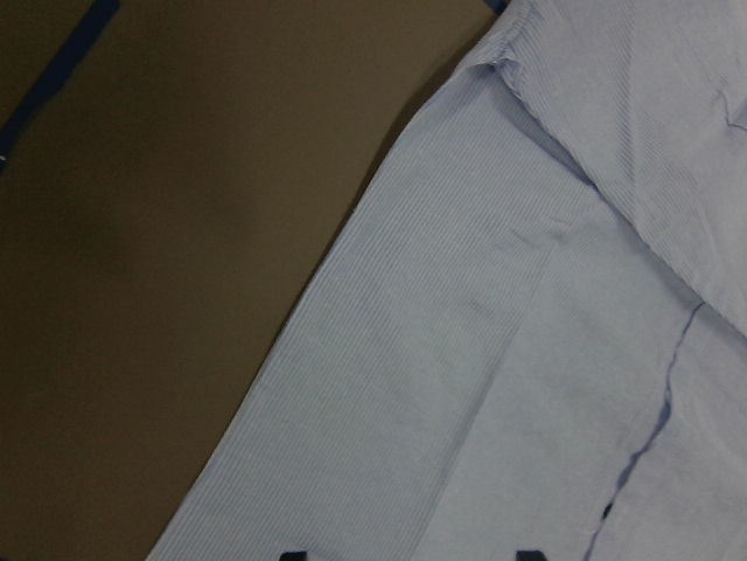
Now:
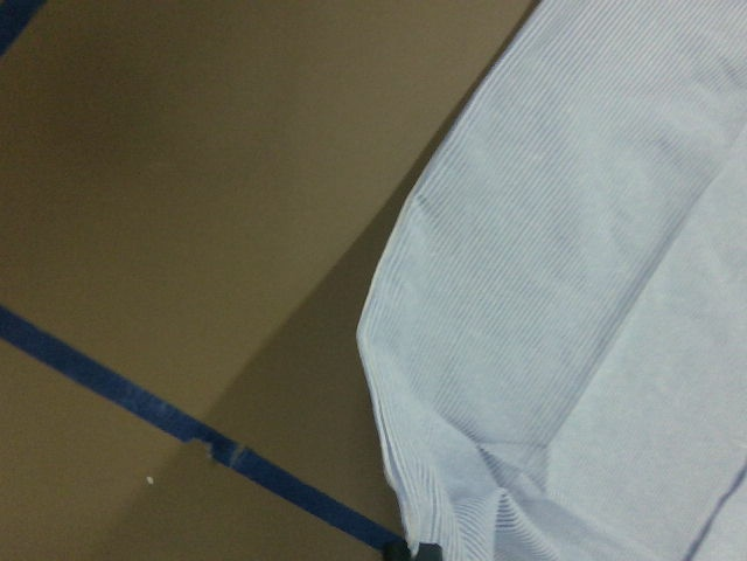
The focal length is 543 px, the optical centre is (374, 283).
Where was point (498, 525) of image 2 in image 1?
out of view
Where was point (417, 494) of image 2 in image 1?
out of view
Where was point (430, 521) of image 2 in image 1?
out of view
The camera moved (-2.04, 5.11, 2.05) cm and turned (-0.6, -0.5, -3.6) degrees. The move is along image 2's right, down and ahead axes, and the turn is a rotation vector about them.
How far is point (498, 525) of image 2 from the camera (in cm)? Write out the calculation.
Same point in image 1: out of view, so can't triangulate
Depth: about 23.6 cm
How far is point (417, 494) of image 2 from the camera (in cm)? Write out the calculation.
Same point in image 1: out of view, so can't triangulate
Depth: about 18.8 cm
